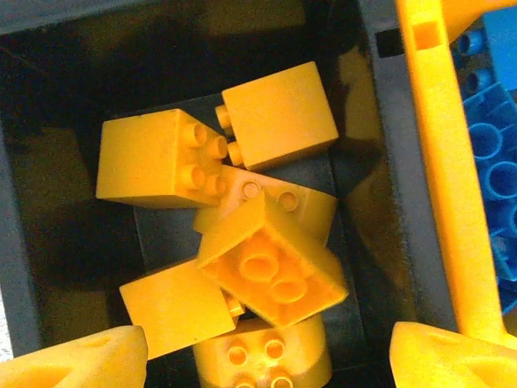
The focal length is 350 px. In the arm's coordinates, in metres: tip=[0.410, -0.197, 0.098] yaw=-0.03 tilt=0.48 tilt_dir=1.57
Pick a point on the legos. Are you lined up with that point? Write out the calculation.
Legos: at (271, 269)
Going straight down, the gripper lands at: (268, 311)
Offset right in the picture ≈ 0.001 m
Offset up in the picture ≈ 0.016 m
Picture right, in the arm's axes = (cos(yaw), sin(yaw)) = (cos(-0.03), sin(-0.03)) = (1.000, -0.030)
Picture up, in the arm's axes = (-sin(yaw), cos(yaw)) = (0.030, 1.000)
Move = offset right * picture right + offset up * picture up = 0.001 * (1.000, -0.030) + 0.016 * (0.030, 1.000) = (0.001, 0.016) m
Target = tip + move = (0.410, -0.197) + (0.001, 0.016) = (0.411, -0.181) m
Length of the move = sqrt(0.001^2 + 0.016^2) = 0.016 m
Lined up (within 0.02 m)? 0.016 < 0.02, so yes
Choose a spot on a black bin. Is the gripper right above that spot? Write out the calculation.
Black bin: at (2, 221)
Going straight down, the gripper lands at: (268, 311)
Offset right in the picture ≈ -0.077 m
Offset up in the picture ≈ 0.033 m
Picture right, in the arm's axes = (cos(yaw), sin(yaw)) = (cos(-0.03), sin(-0.03)) = (1.000, -0.030)
Picture up, in the arm's axes = (-sin(yaw), cos(yaw)) = (0.030, 1.000)
Move = offset right * picture right + offset up * picture up = -0.077 * (1.000, -0.030) + 0.033 * (0.030, 1.000) = (-0.076, 0.035) m
Target = tip + move = (0.410, -0.197) + (-0.076, 0.035) = (0.334, -0.162) m
Length of the move = sqrt((-0.076)^2 + 0.035^2) = 0.084 m
Lined up (within 0.02 m)? 0.084 >= 0.02, so no
